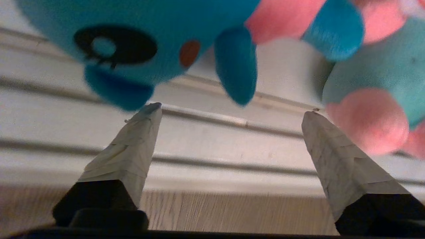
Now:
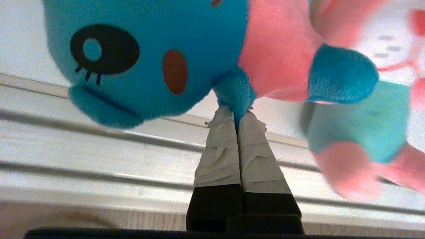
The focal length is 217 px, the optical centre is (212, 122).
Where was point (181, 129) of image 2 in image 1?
[182, 96]
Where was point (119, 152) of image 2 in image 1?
[113, 121]
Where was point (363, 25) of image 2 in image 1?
out of view
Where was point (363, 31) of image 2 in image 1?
out of view
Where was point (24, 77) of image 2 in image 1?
out of view
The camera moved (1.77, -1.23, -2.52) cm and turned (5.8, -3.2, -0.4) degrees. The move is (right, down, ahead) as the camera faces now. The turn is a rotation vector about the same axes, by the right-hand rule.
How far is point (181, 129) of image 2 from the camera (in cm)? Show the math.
Same point in image 1: (182, 96)
Lens distortion: small
Without the rotation = (182, 96) rotated by (-5.8, 3.2, 0.4) degrees = (195, 118)
Disparity in x = 195 - 181 = 14 px
Pixels from centre = 195 - 212 = -17 px
Depth = (focal length × move right - pixels from centre × move ahead) / disparity = (217 × 1.77 - (-17) × (-2.52)) / 14 = (384.09 - 42.84) / 14 = 341.25 / 14 = 24.4 cm
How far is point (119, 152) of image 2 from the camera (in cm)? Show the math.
Same point in image 1: (113, 121)
Lens distortion: small
Without the rotation = (113, 121) rotated by (-5.8, 3.2, 0.4) degrees = (127, 142)
Disparity in y = 142 - 152 = -10 px
Pixels from centre = 142 - 122 = 20 px
Depth = (focal length × move down - pixels from centre × move ahead) / disparity = (217 × (-1.23) - 20 × (-2.52)) / (-10) = (-266.91 - (-50.4)) / (-10) = -216.51 / (-10) = 21.7 cm
